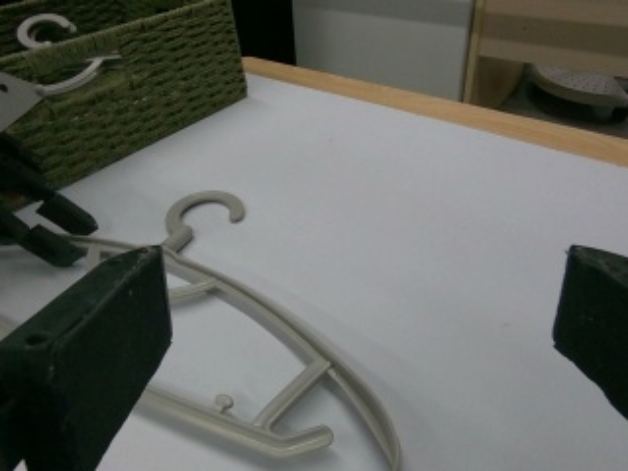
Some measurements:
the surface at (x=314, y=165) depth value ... 41.2 cm
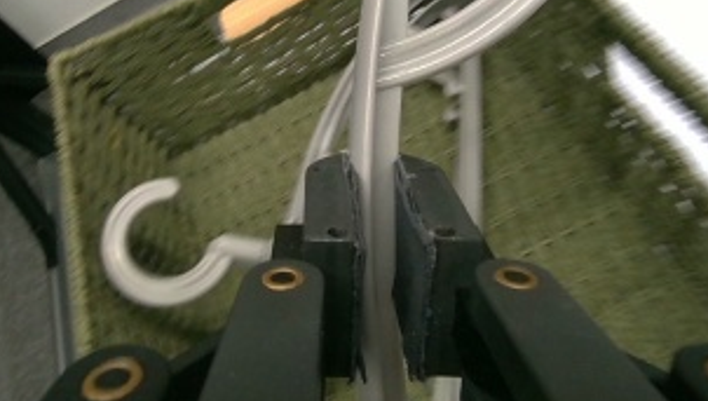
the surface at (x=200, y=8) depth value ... 28.9 cm
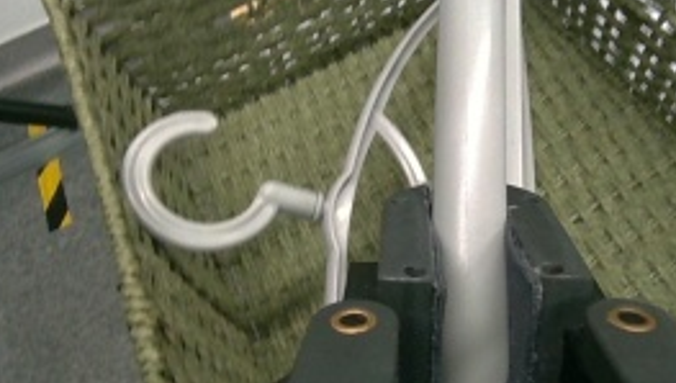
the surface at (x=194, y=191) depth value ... 34.1 cm
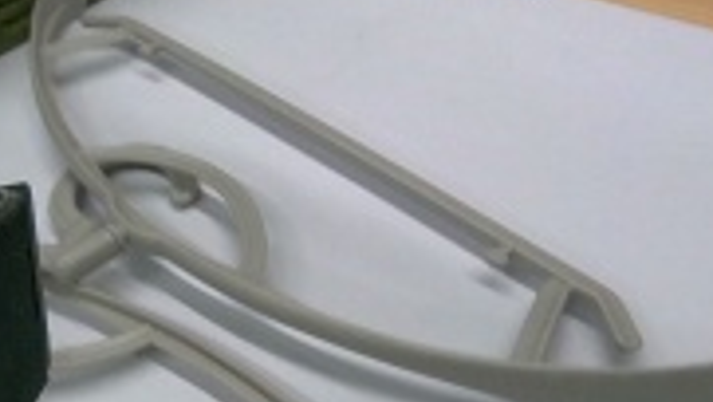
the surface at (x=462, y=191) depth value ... 36.5 cm
